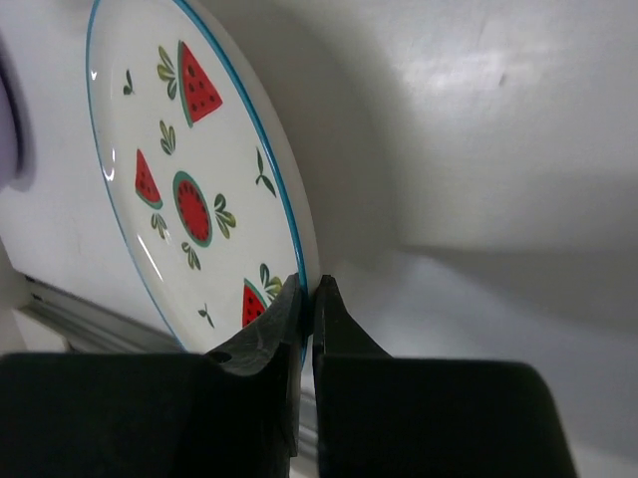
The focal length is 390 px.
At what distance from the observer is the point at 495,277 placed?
0.140 m

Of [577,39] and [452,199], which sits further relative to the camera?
[452,199]

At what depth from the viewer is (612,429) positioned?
0.438 feet

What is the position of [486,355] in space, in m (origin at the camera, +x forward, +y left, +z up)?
(0.153, -0.062, -0.047)

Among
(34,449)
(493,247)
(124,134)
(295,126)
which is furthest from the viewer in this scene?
(124,134)

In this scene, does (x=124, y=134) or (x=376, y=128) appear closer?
(x=376, y=128)

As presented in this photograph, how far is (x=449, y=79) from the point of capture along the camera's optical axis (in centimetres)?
12.7

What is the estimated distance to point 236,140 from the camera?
168mm

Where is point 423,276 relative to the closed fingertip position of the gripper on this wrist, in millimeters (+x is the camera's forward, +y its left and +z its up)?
(9, -44, 3)

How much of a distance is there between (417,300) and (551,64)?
0.096 metres

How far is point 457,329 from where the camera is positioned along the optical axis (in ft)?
0.514

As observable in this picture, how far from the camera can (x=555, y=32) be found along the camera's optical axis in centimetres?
10.7

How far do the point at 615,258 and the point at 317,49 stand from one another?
0.414 ft

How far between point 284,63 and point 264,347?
0.126m

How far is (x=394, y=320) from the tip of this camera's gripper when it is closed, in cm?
4.7

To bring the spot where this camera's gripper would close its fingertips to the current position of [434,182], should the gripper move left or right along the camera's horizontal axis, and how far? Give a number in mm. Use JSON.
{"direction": "right", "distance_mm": 44}

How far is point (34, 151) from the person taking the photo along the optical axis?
36.0 centimetres

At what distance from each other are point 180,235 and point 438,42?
0.179 metres

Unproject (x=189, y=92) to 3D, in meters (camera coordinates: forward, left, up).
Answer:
(0.180, 0.064, 0.067)

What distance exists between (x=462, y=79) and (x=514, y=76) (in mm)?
16

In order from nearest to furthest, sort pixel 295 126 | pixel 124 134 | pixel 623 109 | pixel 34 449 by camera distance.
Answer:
pixel 34 449 → pixel 623 109 → pixel 295 126 → pixel 124 134

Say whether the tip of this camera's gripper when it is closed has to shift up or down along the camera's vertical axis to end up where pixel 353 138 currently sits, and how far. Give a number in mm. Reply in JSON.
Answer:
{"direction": "up", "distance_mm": 58}

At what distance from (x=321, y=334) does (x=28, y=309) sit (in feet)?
2.255

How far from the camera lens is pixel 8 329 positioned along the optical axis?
0.595 meters

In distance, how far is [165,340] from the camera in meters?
0.323

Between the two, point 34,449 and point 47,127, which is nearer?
point 34,449

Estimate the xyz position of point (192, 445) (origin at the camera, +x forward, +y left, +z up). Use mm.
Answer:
(34, 12, -19)
